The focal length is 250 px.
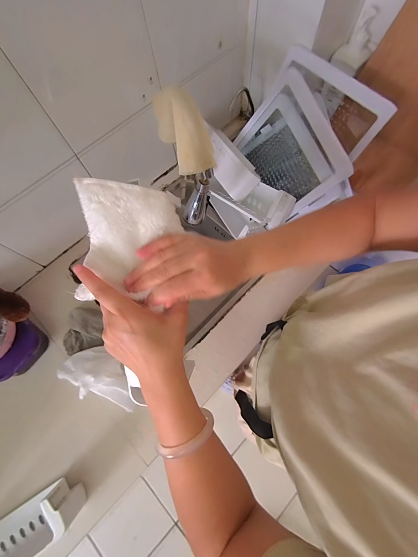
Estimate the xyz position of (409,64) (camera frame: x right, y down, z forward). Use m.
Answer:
(0.438, -0.465, 0.523)

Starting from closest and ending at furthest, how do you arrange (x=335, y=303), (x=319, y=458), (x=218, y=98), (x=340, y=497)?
(x=340, y=497), (x=319, y=458), (x=335, y=303), (x=218, y=98)

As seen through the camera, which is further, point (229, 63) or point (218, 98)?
point (218, 98)

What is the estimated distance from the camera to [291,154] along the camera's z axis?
1.991 feet

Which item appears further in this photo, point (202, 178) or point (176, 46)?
point (176, 46)

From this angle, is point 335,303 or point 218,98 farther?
point 218,98

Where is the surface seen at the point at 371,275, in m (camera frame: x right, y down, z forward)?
(0.183, -0.003, 0.276)

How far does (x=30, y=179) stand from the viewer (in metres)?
0.525

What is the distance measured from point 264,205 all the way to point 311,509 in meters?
0.590

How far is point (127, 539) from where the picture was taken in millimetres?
1196

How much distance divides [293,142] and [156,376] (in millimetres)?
607

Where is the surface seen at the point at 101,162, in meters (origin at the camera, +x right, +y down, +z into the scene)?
(-0.285, -0.310, 0.664)

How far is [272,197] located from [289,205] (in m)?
0.075

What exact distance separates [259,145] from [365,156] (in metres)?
0.285

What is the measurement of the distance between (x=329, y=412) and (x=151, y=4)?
0.878 m

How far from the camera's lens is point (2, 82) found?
0.416m

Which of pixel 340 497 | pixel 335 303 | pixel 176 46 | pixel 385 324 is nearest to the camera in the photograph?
pixel 340 497

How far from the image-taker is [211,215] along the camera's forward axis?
2.416ft

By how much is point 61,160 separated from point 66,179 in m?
0.041

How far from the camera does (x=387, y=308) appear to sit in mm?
221

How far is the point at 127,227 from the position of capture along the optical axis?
28.1 centimetres

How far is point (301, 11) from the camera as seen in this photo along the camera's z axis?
56.3 cm

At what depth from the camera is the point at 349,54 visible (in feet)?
2.007
